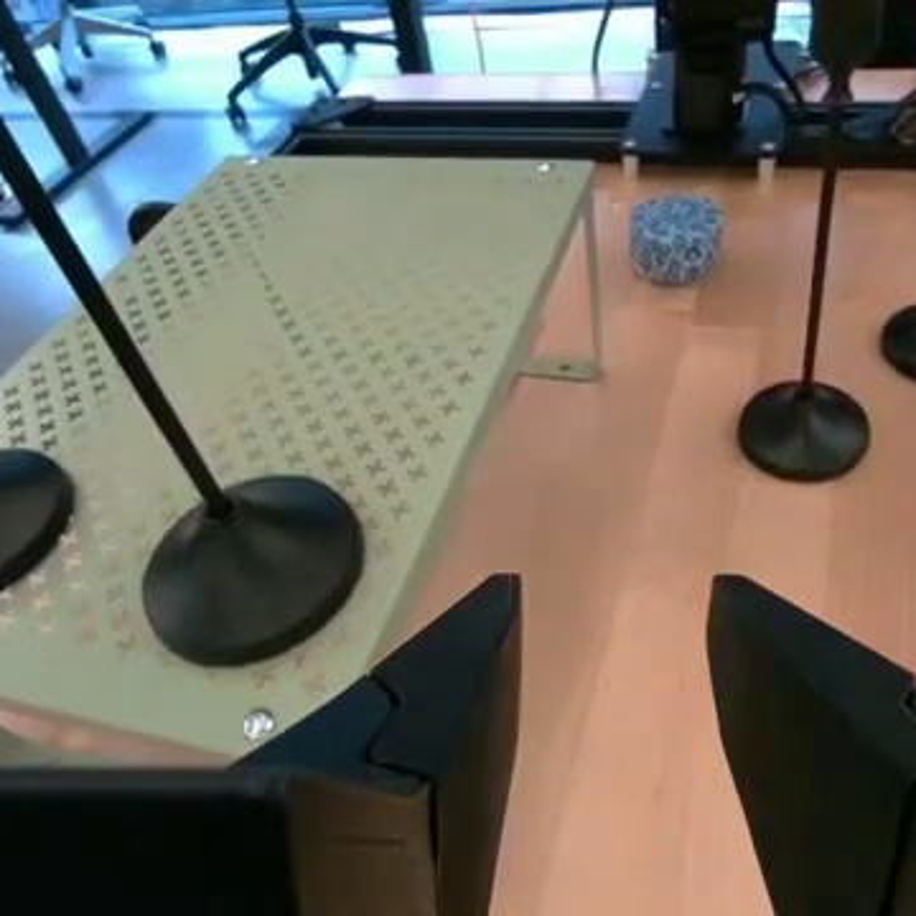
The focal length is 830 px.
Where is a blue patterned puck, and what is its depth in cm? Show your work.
Location: (673, 220)
Edge pixels: (632, 241), (718, 241)
Size in pixels = 718 − 632 = 86 px
Real size ≈ 5.7 cm
Distance from the camera = focal length × real size / size in pixels = 830 × 5.7 / 86 = 55.0 cm
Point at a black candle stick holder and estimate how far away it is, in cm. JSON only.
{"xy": [255, 563], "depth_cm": 24.2}
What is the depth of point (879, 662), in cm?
7.9
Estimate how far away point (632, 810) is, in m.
0.334
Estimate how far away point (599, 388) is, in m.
0.508
